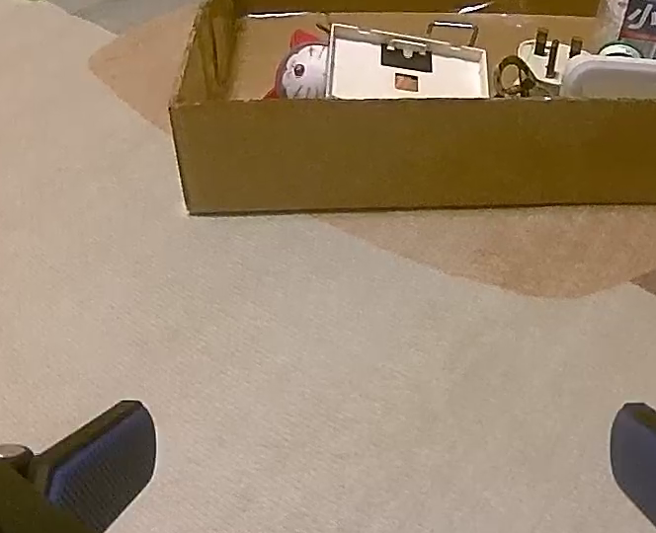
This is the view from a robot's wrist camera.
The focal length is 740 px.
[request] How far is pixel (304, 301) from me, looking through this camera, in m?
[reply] About 0.313 m.
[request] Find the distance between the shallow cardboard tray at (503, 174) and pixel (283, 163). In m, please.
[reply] That's roughly 0.102 m.
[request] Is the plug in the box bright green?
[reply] No, it's white with dark prongs.
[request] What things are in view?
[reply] An open box holding a small red and white toy, a white rectangular case, a plug and other white items, on a beige and tan rug, with two dark gripper fingers.
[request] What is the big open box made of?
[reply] Brown cardboard
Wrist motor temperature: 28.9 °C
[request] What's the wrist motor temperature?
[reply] The wrist motor is at 28.9 °C.
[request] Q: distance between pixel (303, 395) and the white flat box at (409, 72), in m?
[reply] Straight line: 0.183 m.
